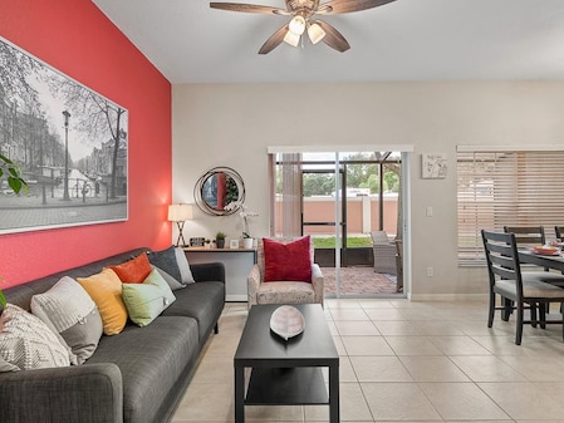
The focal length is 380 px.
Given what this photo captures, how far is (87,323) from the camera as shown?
212cm

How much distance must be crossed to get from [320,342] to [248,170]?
3144 millimetres

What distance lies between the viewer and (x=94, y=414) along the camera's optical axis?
1479 mm

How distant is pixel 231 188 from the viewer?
5.04 m

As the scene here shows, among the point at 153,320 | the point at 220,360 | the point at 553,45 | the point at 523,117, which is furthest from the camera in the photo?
the point at 523,117

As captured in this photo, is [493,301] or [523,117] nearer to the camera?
[493,301]

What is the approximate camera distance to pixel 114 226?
11.1 ft

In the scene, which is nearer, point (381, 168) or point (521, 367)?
point (521, 367)

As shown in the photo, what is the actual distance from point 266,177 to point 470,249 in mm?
2794

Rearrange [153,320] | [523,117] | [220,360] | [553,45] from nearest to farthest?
[153,320], [220,360], [553,45], [523,117]

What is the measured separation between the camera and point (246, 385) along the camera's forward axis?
2539 millimetres

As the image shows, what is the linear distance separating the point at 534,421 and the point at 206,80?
461 cm

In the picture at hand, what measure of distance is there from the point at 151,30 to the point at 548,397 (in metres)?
4.20

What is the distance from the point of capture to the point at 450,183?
5.00 metres

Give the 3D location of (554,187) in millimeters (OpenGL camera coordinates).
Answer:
(3508, 312, -4947)

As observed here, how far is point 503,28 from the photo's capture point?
347cm

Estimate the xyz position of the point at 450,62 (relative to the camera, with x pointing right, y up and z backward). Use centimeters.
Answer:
(189, 168, -428)

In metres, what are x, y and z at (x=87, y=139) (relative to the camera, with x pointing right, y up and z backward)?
(-1.47, 0.55, -2.90)

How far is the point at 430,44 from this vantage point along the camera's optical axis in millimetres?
3798

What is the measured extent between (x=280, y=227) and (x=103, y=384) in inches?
149

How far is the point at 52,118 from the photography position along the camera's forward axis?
245 centimetres

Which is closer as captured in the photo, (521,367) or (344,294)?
(521,367)

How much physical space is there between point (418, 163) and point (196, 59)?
3.03m
